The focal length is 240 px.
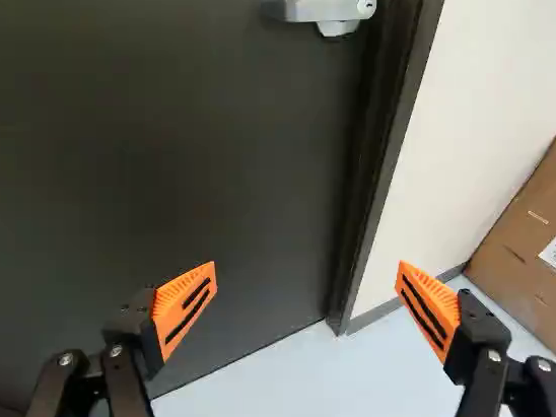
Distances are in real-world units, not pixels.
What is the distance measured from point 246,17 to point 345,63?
0.559 ft

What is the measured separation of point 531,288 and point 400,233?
2.122 ft

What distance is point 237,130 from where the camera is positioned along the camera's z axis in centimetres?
39.7

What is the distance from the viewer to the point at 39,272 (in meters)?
0.418

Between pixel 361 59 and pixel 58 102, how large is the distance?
0.429 m

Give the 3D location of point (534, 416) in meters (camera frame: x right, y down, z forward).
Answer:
(0.100, 0.082, 0.080)

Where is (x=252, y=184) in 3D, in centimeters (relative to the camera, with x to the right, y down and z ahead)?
(-4.8, -4.6, 46.5)

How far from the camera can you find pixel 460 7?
0.323 meters

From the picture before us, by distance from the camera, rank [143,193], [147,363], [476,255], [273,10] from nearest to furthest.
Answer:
[147,363] → [273,10] → [143,193] → [476,255]

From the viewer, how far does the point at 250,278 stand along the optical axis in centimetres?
62.1

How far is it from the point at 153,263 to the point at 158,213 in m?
0.117

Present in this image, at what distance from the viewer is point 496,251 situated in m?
0.876

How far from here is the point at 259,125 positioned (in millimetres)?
404

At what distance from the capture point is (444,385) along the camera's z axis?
733 millimetres

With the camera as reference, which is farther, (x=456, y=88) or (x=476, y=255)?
(x=476, y=255)

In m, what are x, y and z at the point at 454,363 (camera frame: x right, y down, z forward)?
(0.085, 0.075, 0.107)

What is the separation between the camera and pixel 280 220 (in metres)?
0.545

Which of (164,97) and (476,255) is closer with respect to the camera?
(164,97)

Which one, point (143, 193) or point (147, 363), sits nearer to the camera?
point (147, 363)

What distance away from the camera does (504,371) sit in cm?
8.8

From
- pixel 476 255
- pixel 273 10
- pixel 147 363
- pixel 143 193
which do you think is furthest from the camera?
pixel 476 255

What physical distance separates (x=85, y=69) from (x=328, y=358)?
0.954 meters

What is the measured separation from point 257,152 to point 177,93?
0.477 feet
